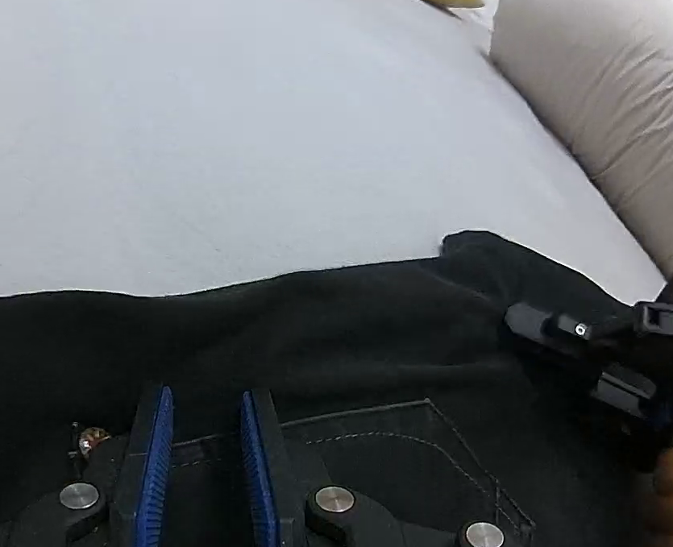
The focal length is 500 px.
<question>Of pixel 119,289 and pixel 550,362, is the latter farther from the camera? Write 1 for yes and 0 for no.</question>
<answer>1</answer>
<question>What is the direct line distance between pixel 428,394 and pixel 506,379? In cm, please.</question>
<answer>4.4 centimetres</answer>
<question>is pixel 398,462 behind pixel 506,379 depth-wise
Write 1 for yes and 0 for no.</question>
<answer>0</answer>
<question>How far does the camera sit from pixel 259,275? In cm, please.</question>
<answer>17.2 centimetres</answer>
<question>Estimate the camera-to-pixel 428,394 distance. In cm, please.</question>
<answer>16.0 centimetres</answer>
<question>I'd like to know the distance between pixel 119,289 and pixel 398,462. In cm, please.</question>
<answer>9.7 centimetres</answer>
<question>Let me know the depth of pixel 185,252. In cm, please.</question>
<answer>16.0 centimetres</answer>
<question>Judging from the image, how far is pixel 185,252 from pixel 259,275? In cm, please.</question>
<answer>2.7 centimetres</answer>
